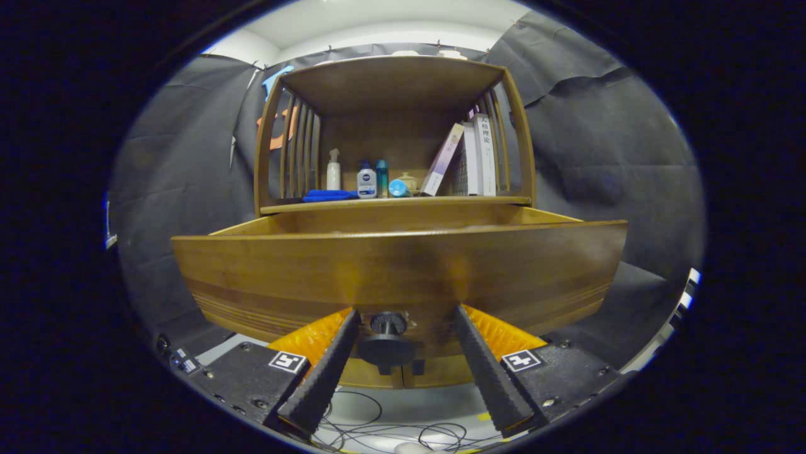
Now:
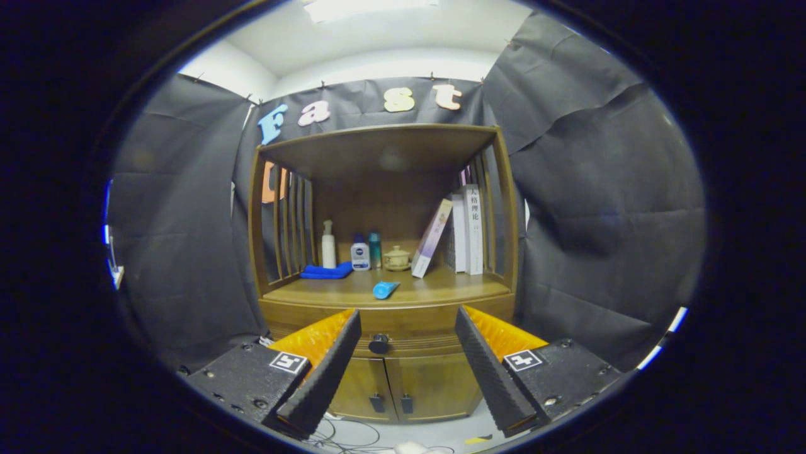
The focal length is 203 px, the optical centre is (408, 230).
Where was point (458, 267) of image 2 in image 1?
[471, 188]
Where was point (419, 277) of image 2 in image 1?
[431, 195]
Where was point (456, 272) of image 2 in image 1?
[469, 194]
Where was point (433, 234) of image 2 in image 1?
[445, 153]
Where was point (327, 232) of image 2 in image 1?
[333, 160]
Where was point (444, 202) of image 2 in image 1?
[456, 125]
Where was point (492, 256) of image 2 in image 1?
[506, 178]
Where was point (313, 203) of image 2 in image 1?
[321, 136]
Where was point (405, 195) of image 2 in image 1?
[414, 128]
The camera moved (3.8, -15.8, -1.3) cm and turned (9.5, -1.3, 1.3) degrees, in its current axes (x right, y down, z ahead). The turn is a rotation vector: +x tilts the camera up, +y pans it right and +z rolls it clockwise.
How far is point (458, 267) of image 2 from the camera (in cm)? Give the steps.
Match in image 1: (471, 188)
Lens distortion: too large to triangulate
Depth ≈ 54.0 cm
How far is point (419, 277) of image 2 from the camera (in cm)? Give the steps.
Match in image 1: (431, 195)
Lens distortion: too large to triangulate
Depth ≈ 52.7 cm
